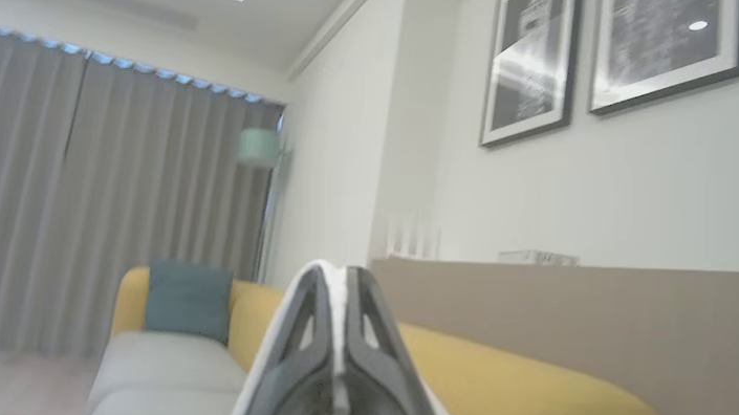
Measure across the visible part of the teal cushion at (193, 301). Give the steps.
Actual size ≈ 43.0 cm
Edges: (148, 294), (228, 307)
Size in the image = √((228 - 148)² + (307 - 294)²) = 81 px
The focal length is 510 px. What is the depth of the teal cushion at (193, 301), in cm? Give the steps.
Depth = focal length · actual size / size in the image = 510 · 43.0 / 81 = 270.7 cm
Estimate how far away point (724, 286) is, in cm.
80.6
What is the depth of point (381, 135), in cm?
219.6
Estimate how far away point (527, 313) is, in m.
1.216
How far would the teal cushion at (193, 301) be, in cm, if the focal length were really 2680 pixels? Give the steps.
Depth = focal length · actual size / size in the image = 2680 · 43.0 / 81 = 1422.7 cm
